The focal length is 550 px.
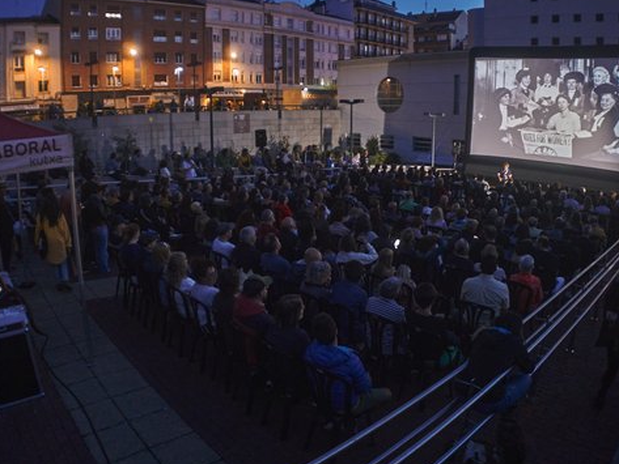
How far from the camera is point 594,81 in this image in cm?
1958

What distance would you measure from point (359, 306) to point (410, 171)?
1402 centimetres

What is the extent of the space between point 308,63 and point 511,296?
214 ft

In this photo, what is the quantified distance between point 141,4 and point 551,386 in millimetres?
57319

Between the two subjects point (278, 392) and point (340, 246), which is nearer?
point (278, 392)

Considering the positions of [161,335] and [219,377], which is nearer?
[219,377]

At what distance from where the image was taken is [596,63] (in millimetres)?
19541

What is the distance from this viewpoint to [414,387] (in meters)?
6.26

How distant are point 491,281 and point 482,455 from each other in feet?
7.14

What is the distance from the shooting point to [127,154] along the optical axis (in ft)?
78.3

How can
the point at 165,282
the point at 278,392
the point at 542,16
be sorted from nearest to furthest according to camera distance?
the point at 278,392
the point at 165,282
the point at 542,16

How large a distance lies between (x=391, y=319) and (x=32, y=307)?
5932mm

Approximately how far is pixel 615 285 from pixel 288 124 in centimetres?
2654

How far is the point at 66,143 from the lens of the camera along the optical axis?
6.57m

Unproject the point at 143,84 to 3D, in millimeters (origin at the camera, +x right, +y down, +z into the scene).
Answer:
(-17202, -15341, 56672)

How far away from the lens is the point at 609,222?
12.7m

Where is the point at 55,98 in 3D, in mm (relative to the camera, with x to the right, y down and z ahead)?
(-22722, -11977, 49287)

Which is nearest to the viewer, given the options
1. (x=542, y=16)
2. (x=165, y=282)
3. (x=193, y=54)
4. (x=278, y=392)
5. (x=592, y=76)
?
(x=278, y=392)

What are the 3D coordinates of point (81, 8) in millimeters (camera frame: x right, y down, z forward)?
(-21099, -20768, 50699)

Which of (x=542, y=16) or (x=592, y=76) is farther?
(x=542, y=16)

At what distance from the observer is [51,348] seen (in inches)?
287

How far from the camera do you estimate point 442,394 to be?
623 cm

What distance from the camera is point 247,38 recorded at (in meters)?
62.3
